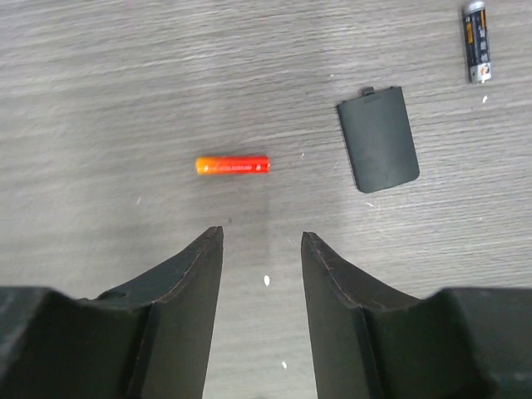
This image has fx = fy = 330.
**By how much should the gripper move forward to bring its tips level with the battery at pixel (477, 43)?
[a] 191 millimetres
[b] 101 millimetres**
b

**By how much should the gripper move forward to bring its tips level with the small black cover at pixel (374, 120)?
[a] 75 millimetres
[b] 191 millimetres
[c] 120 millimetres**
a

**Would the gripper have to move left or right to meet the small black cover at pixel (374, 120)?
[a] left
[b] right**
b

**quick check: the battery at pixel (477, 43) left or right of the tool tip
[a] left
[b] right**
b

